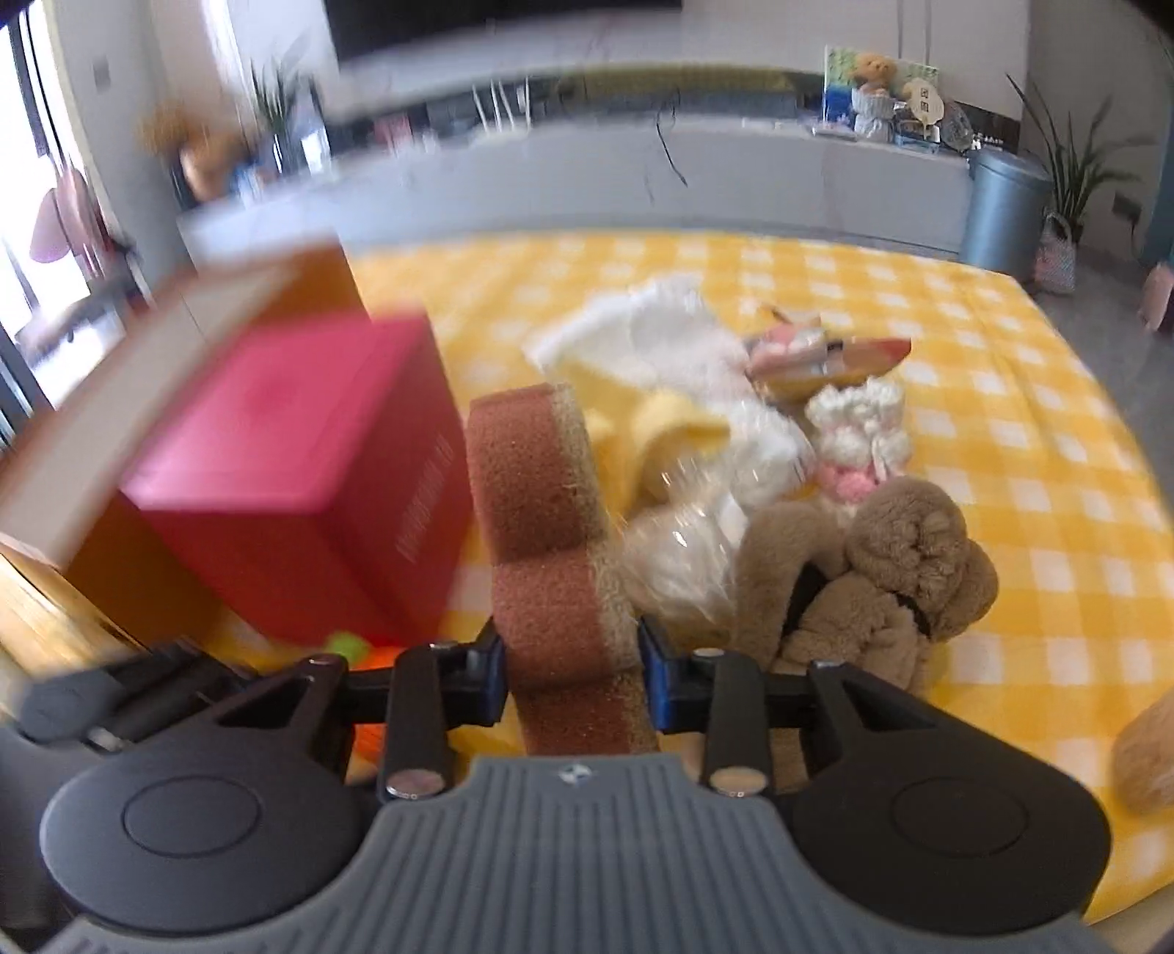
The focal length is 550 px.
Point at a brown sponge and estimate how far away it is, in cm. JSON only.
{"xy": [564, 617], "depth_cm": 10.8}
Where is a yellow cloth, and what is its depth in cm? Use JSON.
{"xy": [666, 432], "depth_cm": 20.9}
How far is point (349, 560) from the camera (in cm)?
17.7
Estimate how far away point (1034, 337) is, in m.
0.343
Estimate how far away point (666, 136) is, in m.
1.291
